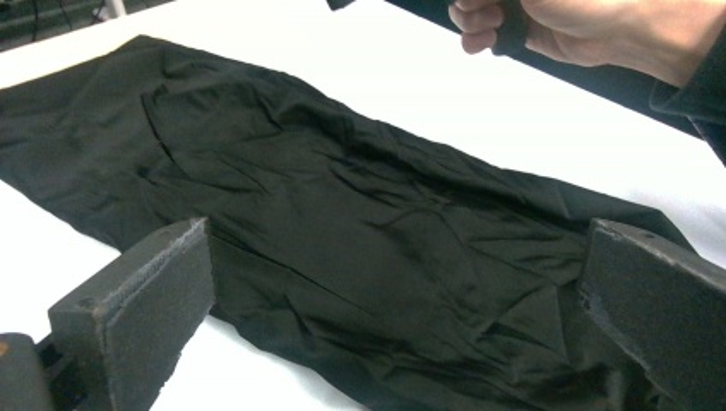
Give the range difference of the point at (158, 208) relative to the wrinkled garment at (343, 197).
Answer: -1.3 in
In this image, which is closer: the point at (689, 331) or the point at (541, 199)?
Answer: the point at (689, 331)
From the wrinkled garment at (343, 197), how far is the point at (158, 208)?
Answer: 4.3 in
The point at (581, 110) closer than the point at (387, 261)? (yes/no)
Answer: no
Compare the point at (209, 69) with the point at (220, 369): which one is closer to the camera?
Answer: the point at (220, 369)
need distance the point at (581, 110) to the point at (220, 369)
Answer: 14.9 in
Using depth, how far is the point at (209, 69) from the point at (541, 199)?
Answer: 10.2 in
